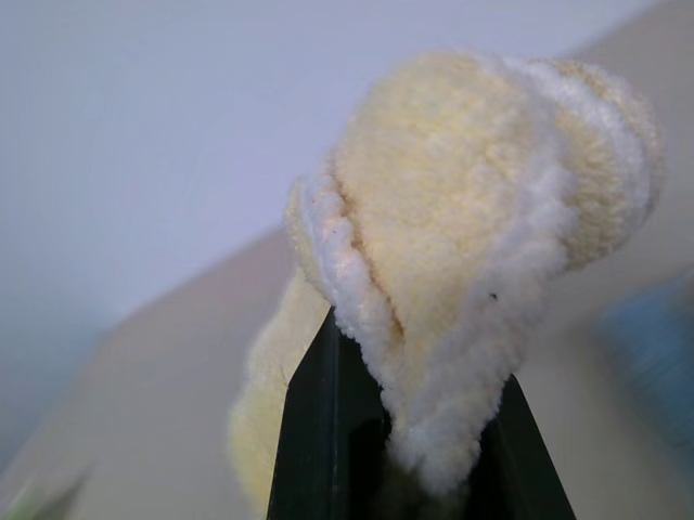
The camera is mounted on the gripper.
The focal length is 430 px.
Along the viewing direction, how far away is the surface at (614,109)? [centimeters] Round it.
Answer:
7 cm
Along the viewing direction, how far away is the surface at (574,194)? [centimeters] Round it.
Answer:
6 cm
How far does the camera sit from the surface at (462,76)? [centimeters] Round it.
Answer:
7 cm
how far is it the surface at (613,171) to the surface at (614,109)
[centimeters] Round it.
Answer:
1 cm
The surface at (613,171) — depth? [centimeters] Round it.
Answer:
7 cm
